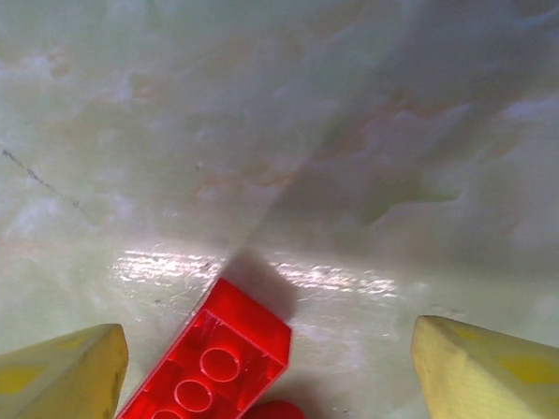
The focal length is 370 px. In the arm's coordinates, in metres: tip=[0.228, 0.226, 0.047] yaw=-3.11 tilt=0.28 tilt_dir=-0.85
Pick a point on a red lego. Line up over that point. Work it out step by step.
Red lego: at (228, 353)
Going straight down, the gripper lands at: (286, 278)
Offset right in the picture ≈ -0.017 m
Offset up in the picture ≈ -0.017 m
Picture right, in the arm's axes = (cos(yaw), sin(yaw)) = (cos(-3.11), sin(-3.11)) = (-1.000, -0.032)
Picture up, in the arm's axes = (-sin(yaw), cos(yaw)) = (0.032, -1.000)
Move = offset right × picture right + offset up × picture up = -0.017 × (-1.000, -0.032) + (-0.017) × (0.032, -1.000) = (0.016, 0.018) m
Goal = tip + move = (0.228, 0.226) + (0.016, 0.018) = (0.244, 0.244) m
Length of the move = √(0.016² + 0.018²) = 0.024 m
Lined up before moving (within 0.02 m)? 0.024 ≥ 0.02, so no
